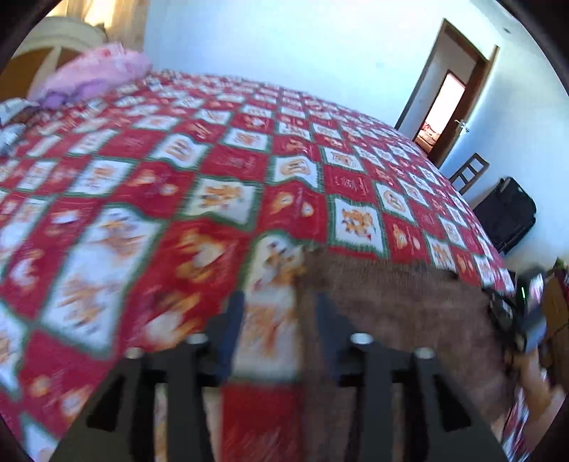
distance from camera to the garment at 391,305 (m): 0.19
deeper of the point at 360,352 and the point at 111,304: point at 111,304
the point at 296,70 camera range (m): 1.37
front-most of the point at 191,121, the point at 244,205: point at 244,205
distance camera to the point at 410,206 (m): 0.35
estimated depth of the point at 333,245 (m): 0.23
